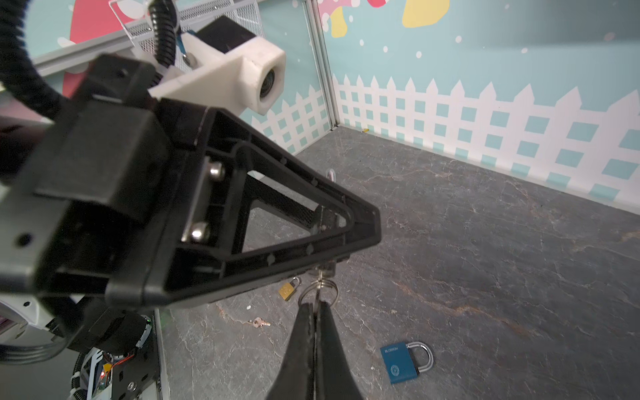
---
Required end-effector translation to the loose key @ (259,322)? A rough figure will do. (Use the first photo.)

The move that takes the tool tip to the loose key @ (259,322), in its own frame, is 92 mm left, 276 mm down and 189 mm forward.

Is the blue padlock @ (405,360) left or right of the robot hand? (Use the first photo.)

To bring the tool in line with the blue padlock @ (405,360), nudge it right.

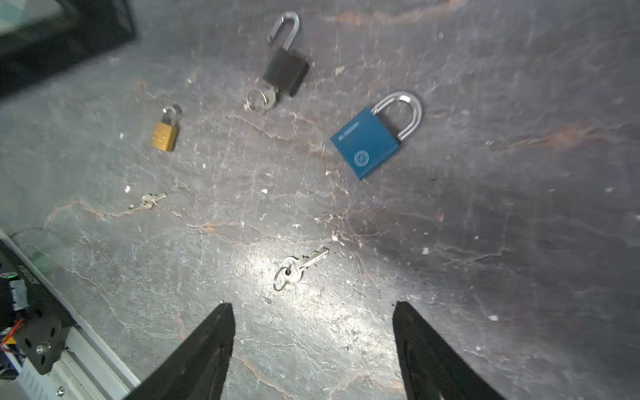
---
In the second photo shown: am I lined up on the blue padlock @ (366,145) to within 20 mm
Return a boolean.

False

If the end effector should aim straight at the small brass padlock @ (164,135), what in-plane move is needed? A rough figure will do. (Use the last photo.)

Depth aside, aligning with the small brass padlock @ (164,135) needs a move of 148 mm left and 33 mm up.

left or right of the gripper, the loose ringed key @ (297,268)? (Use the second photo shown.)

To bring the tool in line with the loose ringed key @ (297,268), nudge it left.

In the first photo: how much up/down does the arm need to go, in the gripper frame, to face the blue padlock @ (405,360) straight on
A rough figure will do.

In the wrist view, the vertical jog that puts the tool tip in line with the blue padlock @ (405,360) is 224 mm down.

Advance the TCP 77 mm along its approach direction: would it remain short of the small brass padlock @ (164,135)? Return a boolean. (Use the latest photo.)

True

